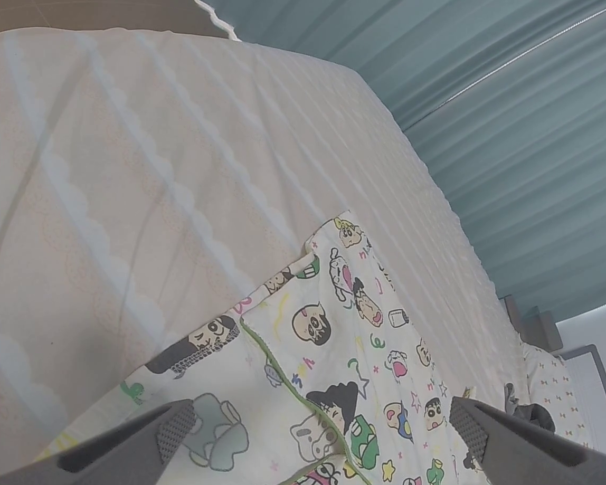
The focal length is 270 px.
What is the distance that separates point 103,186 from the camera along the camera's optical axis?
0.163m

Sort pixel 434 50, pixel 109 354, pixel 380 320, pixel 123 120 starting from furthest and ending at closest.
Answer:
pixel 434 50 → pixel 380 320 → pixel 123 120 → pixel 109 354

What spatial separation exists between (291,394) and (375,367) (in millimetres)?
123

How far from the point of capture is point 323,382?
0.675 feet

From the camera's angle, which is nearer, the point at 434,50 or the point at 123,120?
the point at 123,120

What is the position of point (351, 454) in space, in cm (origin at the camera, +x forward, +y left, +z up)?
(18.3, -3.8, -17.4)

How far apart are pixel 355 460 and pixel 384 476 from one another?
51mm

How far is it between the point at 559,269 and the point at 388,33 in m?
1.674

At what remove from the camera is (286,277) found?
24.1 cm

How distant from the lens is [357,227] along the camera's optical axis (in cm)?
37.3

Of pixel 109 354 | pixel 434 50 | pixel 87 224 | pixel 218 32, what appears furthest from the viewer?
pixel 218 32

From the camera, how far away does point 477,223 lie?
135.0 cm

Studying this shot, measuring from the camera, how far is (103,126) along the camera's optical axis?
0.182 m

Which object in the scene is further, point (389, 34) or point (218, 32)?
point (218, 32)

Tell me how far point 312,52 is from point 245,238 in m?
1.442

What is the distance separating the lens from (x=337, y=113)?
1.890ft

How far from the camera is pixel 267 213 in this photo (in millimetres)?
266

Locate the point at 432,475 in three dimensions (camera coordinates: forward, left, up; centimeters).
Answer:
(24.3, -15.8, -28.5)

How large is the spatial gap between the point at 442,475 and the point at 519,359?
1.183 meters

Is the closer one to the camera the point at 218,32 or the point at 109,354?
the point at 109,354

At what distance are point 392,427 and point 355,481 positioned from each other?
3.14 inches

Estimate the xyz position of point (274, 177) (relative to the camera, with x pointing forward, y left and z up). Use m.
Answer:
(0.299, 0.032, 0.072)

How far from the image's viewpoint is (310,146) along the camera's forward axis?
40.1 centimetres
